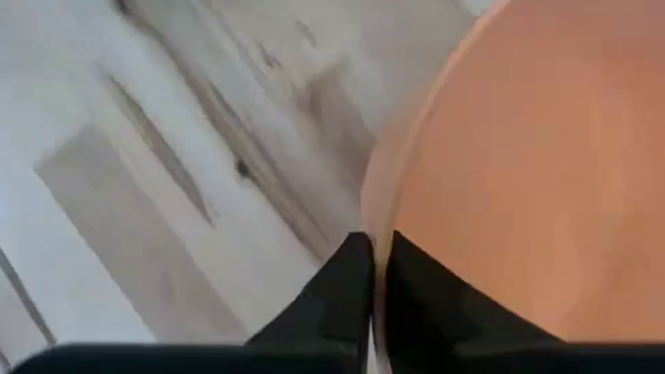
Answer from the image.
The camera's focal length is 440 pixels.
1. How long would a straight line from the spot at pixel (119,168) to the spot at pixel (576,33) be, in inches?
8.4 in
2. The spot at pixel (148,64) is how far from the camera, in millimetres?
225 mm
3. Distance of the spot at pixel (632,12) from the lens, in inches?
4.8 in
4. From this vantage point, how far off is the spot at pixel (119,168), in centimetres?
23.1 cm
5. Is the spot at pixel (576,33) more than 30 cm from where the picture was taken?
No
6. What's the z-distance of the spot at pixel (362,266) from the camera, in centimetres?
8.2 cm
